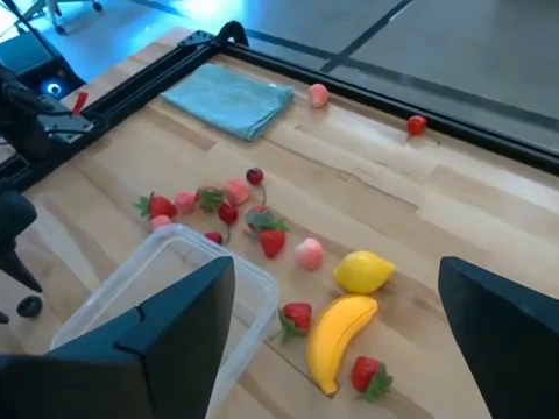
Prompt: Coming at the lemon from the side opposite the gripper: is that from the left or right in the image?
Options: right | left
Response: right

Prompt: In the camera view, which side of the lemon, right or left, faces toward the gripper?
Options: right | left
Response: left

Prompt: Viewing this photo on a small screen that starts at the top and scrolls down, which of the strawberry at (372,378) or the lemon comes into view first?
Options: the lemon | the strawberry
Response: the lemon

